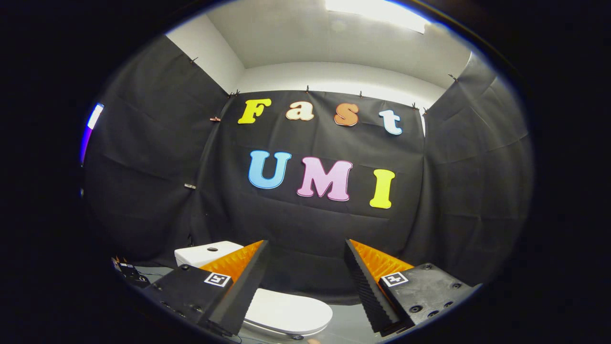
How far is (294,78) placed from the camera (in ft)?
4.637

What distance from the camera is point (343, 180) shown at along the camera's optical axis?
1003 mm

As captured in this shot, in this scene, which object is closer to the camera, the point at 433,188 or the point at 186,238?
the point at 433,188

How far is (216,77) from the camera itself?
1.226 meters

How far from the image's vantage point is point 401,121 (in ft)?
3.502

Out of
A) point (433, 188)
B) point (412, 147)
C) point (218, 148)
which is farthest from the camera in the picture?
point (218, 148)

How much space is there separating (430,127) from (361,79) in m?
0.942

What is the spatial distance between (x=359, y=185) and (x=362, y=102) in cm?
82.5

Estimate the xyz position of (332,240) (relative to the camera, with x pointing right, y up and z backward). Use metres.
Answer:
(0.139, -0.457, -0.925)

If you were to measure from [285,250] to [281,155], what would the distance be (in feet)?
2.517

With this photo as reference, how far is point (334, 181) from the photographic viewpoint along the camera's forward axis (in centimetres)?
100.9

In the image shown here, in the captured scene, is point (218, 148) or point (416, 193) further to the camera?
point (218, 148)

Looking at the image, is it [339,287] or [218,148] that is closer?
[339,287]

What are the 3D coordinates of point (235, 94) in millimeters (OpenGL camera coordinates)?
(-845, 1074, -1356)

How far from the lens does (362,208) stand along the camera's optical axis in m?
0.946

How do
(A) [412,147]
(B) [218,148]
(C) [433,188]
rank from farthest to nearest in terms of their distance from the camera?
1. (B) [218,148]
2. (A) [412,147]
3. (C) [433,188]

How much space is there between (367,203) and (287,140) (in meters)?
0.764

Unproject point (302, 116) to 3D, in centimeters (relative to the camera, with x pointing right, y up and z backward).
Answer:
(-6.4, 57.2, -116.9)

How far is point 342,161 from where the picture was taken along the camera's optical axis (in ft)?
3.400

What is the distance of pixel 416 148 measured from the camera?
0.990m

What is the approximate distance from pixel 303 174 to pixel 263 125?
1.986 feet

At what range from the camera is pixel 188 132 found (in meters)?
0.961

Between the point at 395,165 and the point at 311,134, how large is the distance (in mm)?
662
